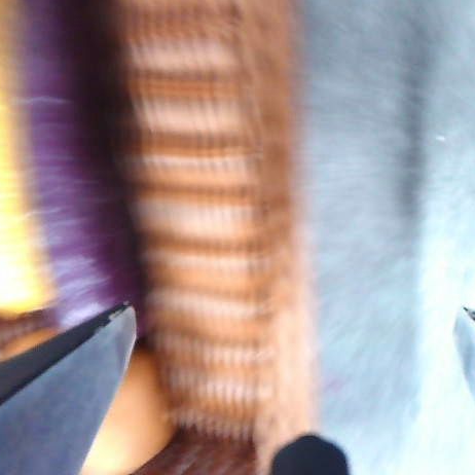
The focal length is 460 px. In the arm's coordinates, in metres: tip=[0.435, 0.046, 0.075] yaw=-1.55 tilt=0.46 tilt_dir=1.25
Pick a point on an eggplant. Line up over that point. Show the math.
Eggplant: at (65, 167)
Where the gripper would land: (358, 269)
Gap right in the image ≈ -0.084 m
Gap up in the image ≈ 0.040 m
Image right, in the arm's axes = (cos(yaw), sin(yaw)) = (cos(-1.55), sin(-1.55)) = (0.021, -1.000)
Image up, in the arm's axes = (-sin(yaw), cos(yaw)) = (1.000, 0.021)
Move = gap right × image right + gap up × image up = -0.084 × (0.021, -1.000) + 0.040 × (1.000, 0.021) = (0.038, 0.085) m
Target = tip + move = (0.435, 0.046) + (0.038, 0.085) = (0.473, 0.131) m
Distance to move = √(0.038² + 0.085²) = 0.093 m
Lined up before the move (within 0.02 m)? 0.093 ≥ 0.02, so no
